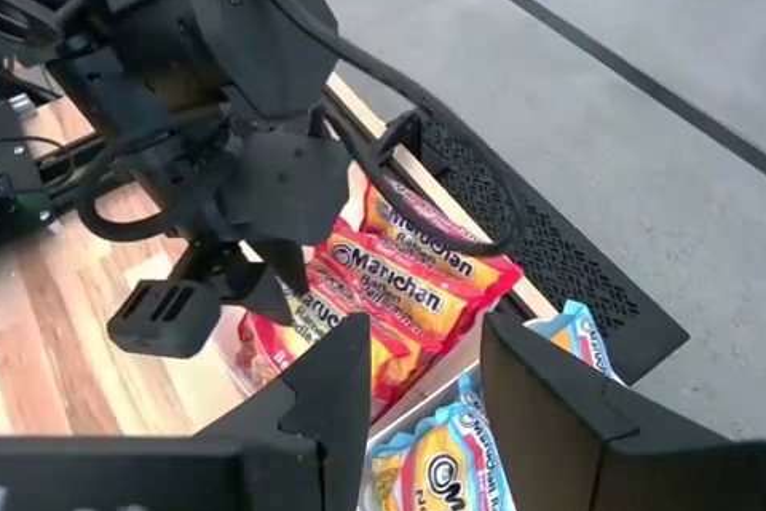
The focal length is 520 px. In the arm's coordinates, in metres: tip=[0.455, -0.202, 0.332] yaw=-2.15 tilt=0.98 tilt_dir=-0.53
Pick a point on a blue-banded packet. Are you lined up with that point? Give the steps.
Blue-banded packet: at (433, 489)
Where the gripper would land if lowered vertically: (426, 504)
Offset right in the picture ≈ 0.004 m
Offset up in the picture ≈ 0.006 m
Picture right, in the arm's axes = (cos(yaw), sin(yaw)) = (cos(-2.15), sin(-2.15)) = (-0.547, -0.837)
Picture up, in the arm's axes = (-sin(yaw), cos(yaw)) = (0.837, -0.547)
Move = offset right × picture right + offset up × picture up = 0.004 × (-0.547, -0.837) + 0.006 × (0.837, -0.547) = (0.003, -0.007) m
Target = tip + move = (0.455, -0.202) + (0.003, -0.007) = (0.458, -0.209) m
Distance to move = √(0.003² + (-0.007)²) = 0.008 m
Lined up (within 0.02 m)? 0.008 < 0.02, so yes
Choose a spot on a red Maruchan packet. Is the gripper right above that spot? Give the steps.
Red Maruchan packet: at (430, 301)
Where the gripper would land if lowered vertically: (426, 504)
Offset right in the picture ≈ 0.010 m
Offset up in the picture ≈ 0.140 m
Picture right, in the arm's axes = (cos(yaw), sin(yaw)) = (cos(-2.15), sin(-2.15)) = (-0.547, -0.837)
Picture up, in the arm's axes = (-sin(yaw), cos(yaw)) = (0.837, -0.547)
Move = offset right × picture right + offset up × picture up = 0.010 × (-0.547, -0.837) + 0.140 × (0.837, -0.547) = (0.112, -0.085) m
Target = tip + move = (0.455, -0.202) + (0.112, -0.085) = (0.567, -0.287) m
Distance to move = √(0.112² + (-0.085)²) = 0.141 m
Lined up (within 0.02 m)? 0.141 ≥ 0.02, so no
